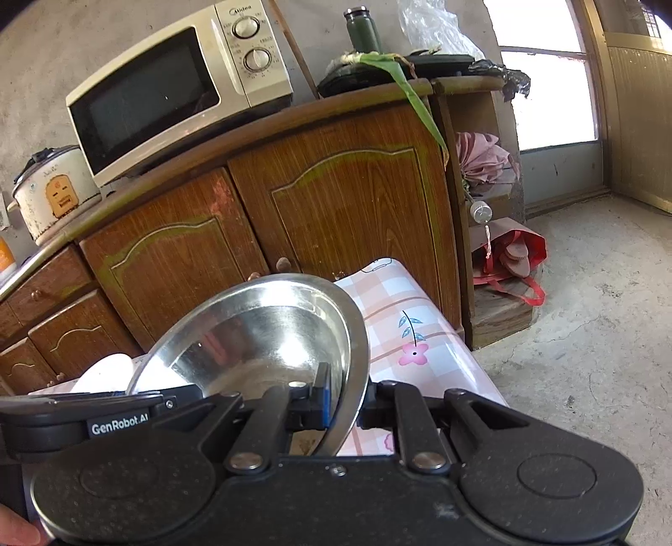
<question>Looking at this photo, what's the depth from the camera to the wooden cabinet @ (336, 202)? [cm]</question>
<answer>roughly 53.7 centimetres</answer>
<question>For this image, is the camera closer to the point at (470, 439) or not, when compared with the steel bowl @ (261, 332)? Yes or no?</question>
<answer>yes</answer>
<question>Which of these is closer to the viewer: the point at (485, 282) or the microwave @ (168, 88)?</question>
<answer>the microwave @ (168, 88)</answer>
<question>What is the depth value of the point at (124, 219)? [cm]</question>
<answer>roughly 48.1 centimetres</answer>
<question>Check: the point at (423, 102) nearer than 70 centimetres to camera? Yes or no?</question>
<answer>yes</answer>
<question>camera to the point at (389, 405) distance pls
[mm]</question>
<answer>roughly 95 millimetres</answer>
